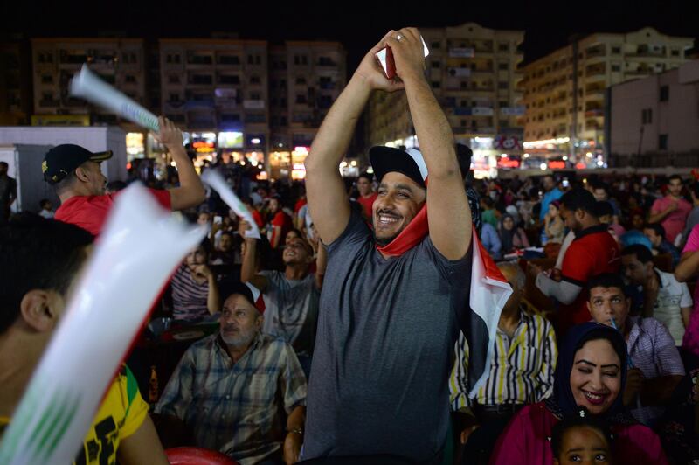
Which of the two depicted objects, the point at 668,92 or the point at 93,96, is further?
the point at 668,92

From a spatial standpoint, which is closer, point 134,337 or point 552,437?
point 134,337

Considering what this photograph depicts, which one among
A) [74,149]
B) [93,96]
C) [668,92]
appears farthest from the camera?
[668,92]

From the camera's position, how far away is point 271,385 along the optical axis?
3930 millimetres

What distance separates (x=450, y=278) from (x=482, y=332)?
0.22 meters

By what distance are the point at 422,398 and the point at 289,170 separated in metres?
78.4

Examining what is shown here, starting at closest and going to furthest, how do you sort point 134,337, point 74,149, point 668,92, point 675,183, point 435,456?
point 134,337 < point 435,456 < point 74,149 < point 675,183 < point 668,92

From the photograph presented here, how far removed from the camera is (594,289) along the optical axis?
4438mm

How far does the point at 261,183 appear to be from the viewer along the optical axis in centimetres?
2630

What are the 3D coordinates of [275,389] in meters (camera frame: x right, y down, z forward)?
(-0.47, 1.01, 3.95)

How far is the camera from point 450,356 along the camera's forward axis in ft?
7.30

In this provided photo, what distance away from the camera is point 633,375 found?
3926 mm

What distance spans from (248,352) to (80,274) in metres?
2.69

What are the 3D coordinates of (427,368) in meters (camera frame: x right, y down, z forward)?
(0.28, 0.48, 2.18)

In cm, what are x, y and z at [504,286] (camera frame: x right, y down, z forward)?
(53, 18, 209)

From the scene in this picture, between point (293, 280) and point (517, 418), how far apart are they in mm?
2819

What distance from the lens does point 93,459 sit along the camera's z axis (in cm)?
161

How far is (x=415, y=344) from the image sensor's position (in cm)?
216

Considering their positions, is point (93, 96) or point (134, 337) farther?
point (93, 96)

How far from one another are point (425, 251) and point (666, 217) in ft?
30.1

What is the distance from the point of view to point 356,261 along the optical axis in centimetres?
236

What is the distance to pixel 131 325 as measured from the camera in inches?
45.1

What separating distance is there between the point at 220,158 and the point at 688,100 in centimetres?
4395
